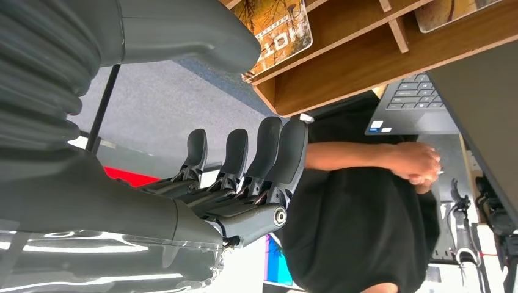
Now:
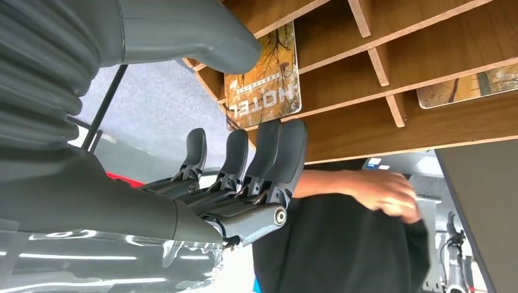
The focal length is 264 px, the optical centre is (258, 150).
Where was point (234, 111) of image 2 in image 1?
hidden
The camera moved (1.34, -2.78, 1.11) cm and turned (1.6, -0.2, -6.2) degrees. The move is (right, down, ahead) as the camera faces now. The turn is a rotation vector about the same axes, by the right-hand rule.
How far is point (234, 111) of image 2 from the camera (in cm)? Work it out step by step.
Match in image 1: hidden, so can't triangulate
Depth: about 15.0 cm
